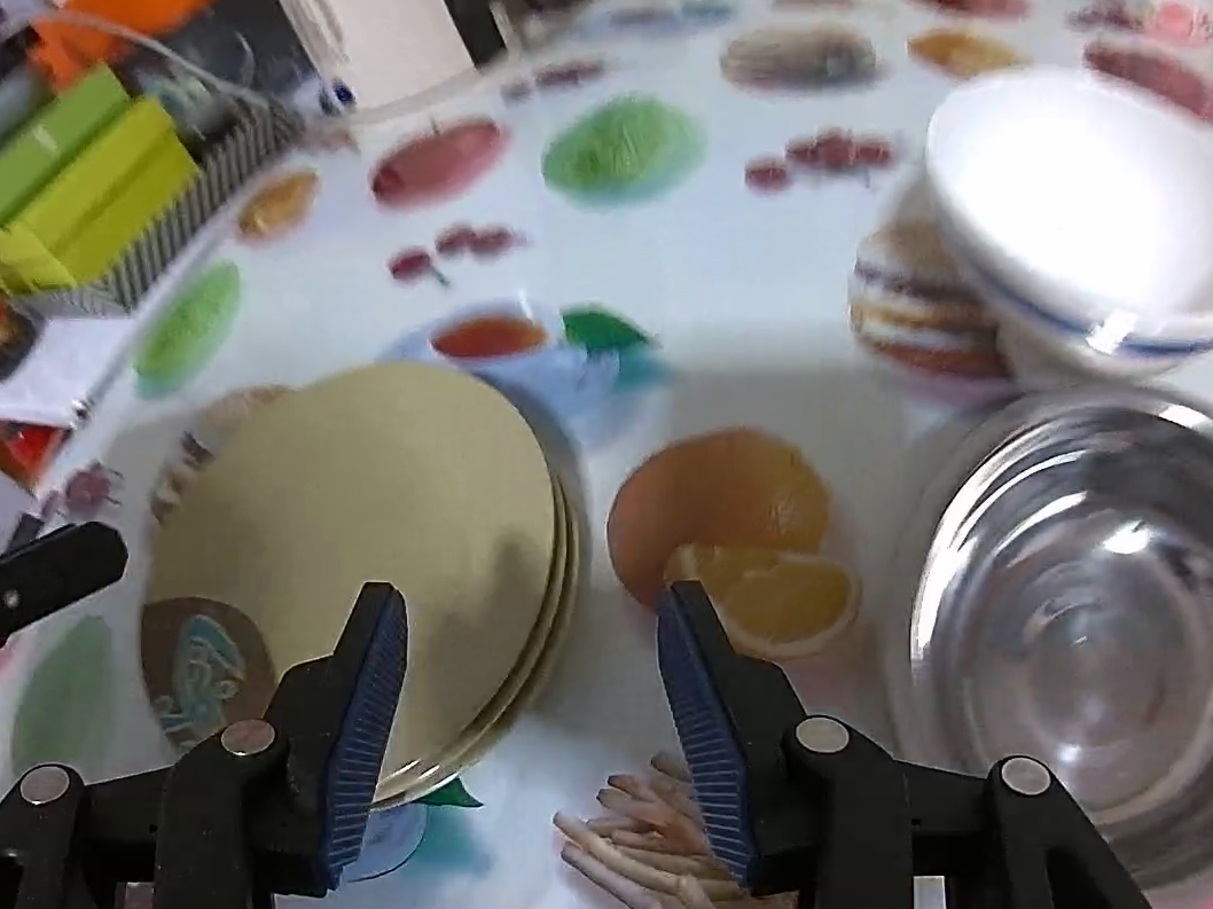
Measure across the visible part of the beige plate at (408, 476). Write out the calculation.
Actual span: about 10.7 cm
Edge pixels: (287, 669), (489, 388)
Span in pixels = sqrt((489 - 287)^2 + (669 - 388)^2) = 346 px
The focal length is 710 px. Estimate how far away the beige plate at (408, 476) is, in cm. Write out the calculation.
Distance = focal length * actual span / span in pixels = 710 * 10.7 / 346 = 22.0 cm
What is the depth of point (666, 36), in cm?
42.0
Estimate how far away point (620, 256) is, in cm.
28.8
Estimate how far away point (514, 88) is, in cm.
43.5
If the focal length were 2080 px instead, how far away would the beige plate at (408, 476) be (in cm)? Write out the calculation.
Distance = focal length * actual span / span in pixels = 2080 * 10.7 / 346 = 64.3 cm
